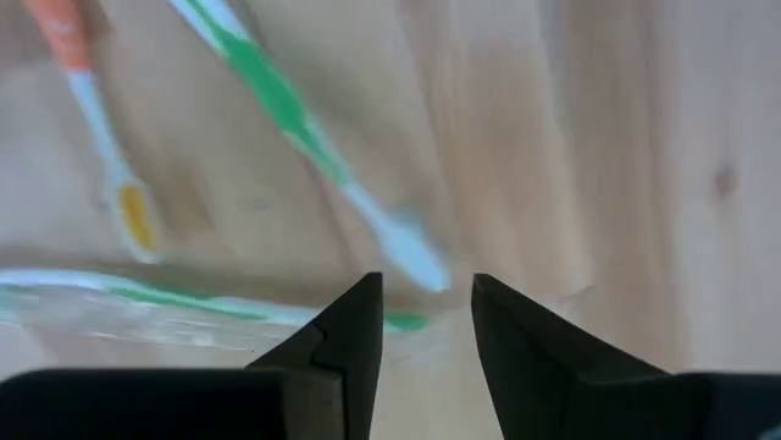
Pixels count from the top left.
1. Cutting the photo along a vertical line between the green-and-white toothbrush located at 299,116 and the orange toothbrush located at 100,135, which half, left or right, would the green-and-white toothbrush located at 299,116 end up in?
Right.
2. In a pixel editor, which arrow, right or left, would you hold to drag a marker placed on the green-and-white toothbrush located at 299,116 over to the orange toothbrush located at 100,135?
Left.
